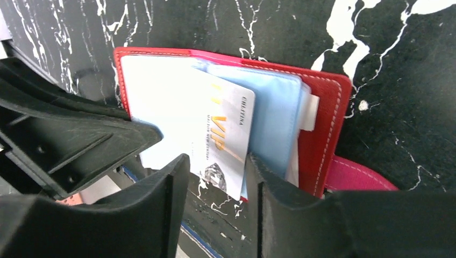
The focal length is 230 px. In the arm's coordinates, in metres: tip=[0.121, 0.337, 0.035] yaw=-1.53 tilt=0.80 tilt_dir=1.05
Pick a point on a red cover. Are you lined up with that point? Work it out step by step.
Red cover: pixel (329, 85)
Where the gripper would land if lowered vertically: (226, 152)
Gap right in the picture: about 0.055 m
Gap up in the picture: about 0.054 m
Picture right, in the arm's axes = (cos(yaw), sin(yaw)) = (cos(-1.53), sin(-1.53)) = (0.041, -0.999)
Picture up, in the arm's axes = (-sin(yaw), cos(yaw)) = (0.999, 0.041)
Move = gap right * picture right + gap up * picture up = 0.055 * (0.041, -0.999) + 0.054 * (0.999, 0.041) = (0.056, -0.053) m
New position = tip + move = (0.121, 0.337) + (0.056, -0.053) = (0.177, 0.284) m
Distance to move = sqrt(0.056^2 + (-0.053)^2) = 0.077 m
Lined up (within 0.02 m)? 0.077 >= 0.02, so no
